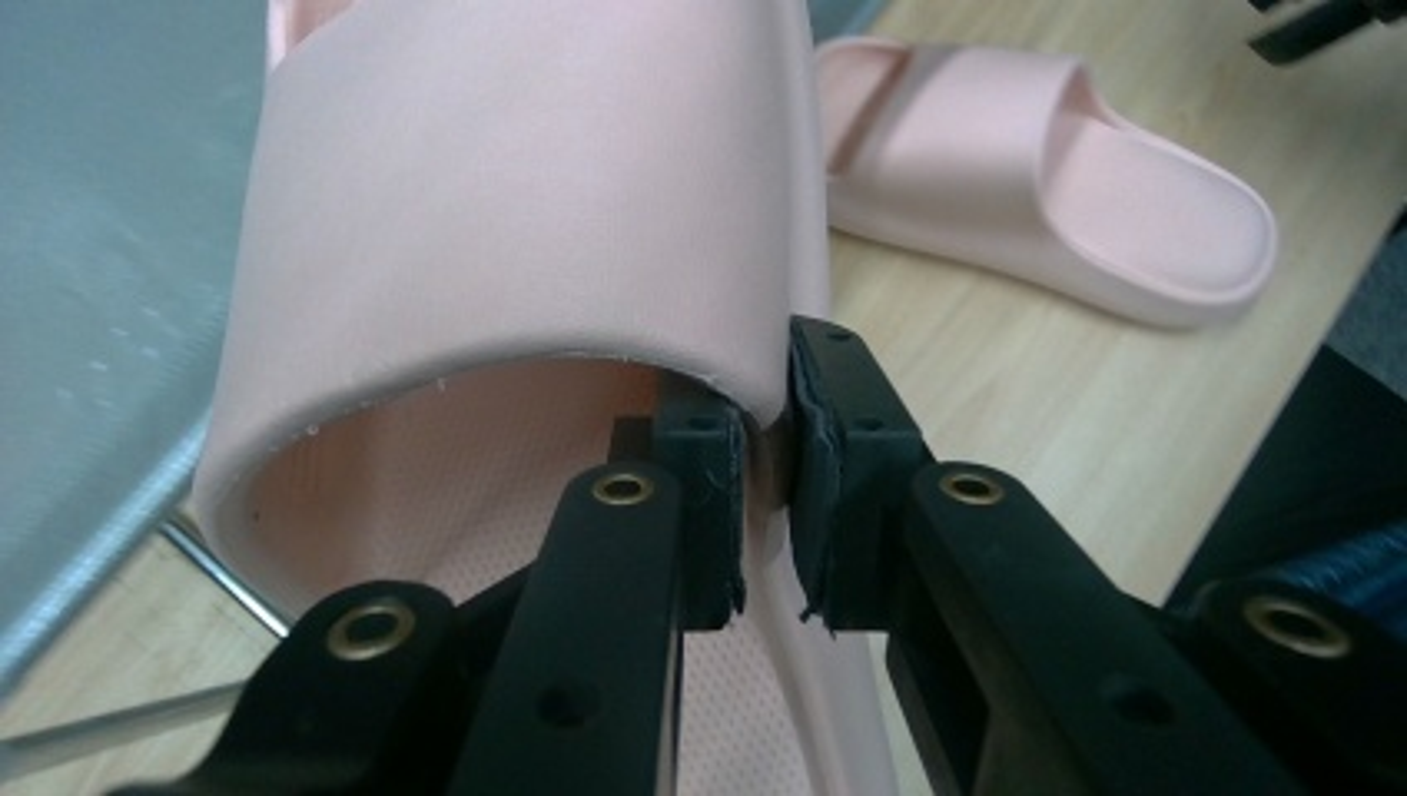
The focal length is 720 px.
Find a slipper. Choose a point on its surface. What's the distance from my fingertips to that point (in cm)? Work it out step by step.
Where the fingertips would meet: pixel (769, 439), depth ≈ 11.2 cm
Slipper: pixel (990, 174), depth ≈ 30.9 cm
Ahead = object depth − fingertip depth = 30.9 − 11.2 = 19.7 cm
Right of the fingertips ≈ 11.5 cm
Down from the fingertips ≈ -10.3 cm
Total distance = √(ahead² + right² + down²) = √(19.7² + 11.5² + (-10.3)²) = 25.0 cm
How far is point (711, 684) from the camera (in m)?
0.148
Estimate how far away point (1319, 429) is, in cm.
39.6
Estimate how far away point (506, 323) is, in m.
0.091
